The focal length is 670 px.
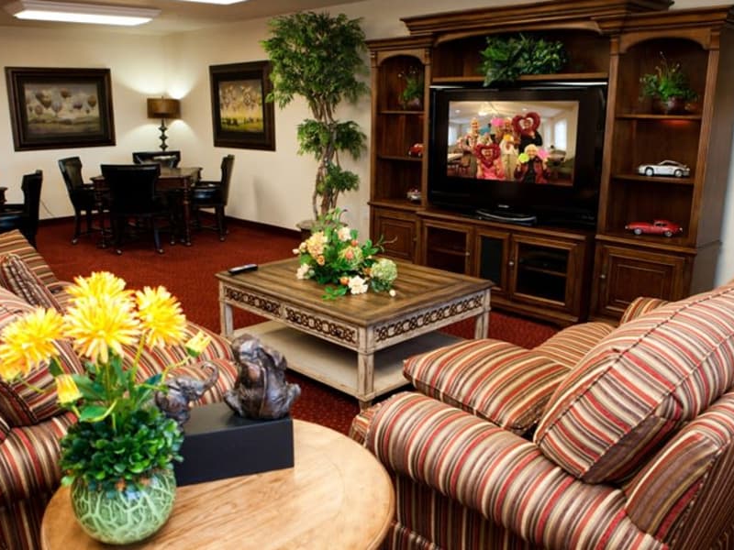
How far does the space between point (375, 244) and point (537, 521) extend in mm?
4399

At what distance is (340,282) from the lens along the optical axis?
3.58 meters

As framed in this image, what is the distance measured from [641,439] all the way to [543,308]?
3.30m

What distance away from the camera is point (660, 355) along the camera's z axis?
1.50 m

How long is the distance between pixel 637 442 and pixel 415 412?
2.14 ft

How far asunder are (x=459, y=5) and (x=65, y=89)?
5367 mm

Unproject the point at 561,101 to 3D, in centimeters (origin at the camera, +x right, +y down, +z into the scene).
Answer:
(131, -117, 455)

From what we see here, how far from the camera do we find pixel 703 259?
418 centimetres

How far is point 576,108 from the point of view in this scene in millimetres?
4489

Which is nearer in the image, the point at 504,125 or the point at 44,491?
the point at 44,491

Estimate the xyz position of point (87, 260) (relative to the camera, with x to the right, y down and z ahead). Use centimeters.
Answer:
(-276, -14, 654)

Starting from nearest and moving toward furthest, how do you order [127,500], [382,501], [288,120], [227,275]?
[127,500] → [382,501] → [227,275] → [288,120]

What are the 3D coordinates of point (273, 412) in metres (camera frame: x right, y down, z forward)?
(-0.23, 0.34, 1.62)

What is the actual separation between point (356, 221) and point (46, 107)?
14.5 ft

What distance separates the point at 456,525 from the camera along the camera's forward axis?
1.90 metres

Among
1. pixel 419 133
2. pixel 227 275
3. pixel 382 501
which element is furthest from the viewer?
pixel 419 133

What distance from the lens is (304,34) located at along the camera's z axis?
5.88m

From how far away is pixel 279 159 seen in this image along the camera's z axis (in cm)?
767

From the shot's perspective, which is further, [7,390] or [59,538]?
[7,390]

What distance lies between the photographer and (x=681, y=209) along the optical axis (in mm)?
4477

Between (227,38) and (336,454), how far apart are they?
726 cm

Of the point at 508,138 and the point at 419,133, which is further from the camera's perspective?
the point at 419,133

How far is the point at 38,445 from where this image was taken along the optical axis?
5.59 feet
